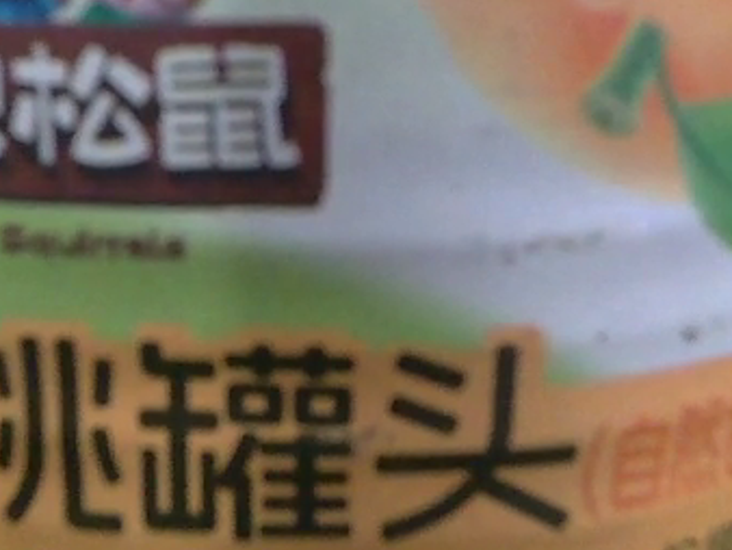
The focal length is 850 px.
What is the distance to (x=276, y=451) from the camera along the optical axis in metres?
0.05

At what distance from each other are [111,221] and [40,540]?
2.0 centimetres

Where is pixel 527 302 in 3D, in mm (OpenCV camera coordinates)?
(9, 1, 48)

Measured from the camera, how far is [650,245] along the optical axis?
5.0 centimetres

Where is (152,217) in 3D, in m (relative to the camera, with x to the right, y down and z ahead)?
(-0.012, -0.003, 0.045)

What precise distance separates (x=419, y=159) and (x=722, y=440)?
2.6 cm

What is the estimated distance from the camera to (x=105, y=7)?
0.140 feet

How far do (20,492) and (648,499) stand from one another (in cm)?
3.7

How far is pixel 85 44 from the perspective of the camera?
4.3cm

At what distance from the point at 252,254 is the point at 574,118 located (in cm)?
1.9

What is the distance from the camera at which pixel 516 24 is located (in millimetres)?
45

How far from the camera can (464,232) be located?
1.84 inches

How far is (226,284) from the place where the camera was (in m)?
0.05

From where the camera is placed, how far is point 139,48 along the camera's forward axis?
0.142 feet

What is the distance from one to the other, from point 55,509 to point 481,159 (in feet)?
0.10

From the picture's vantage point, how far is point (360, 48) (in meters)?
0.04

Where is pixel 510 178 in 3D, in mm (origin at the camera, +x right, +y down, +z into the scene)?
(8, -5, 47)
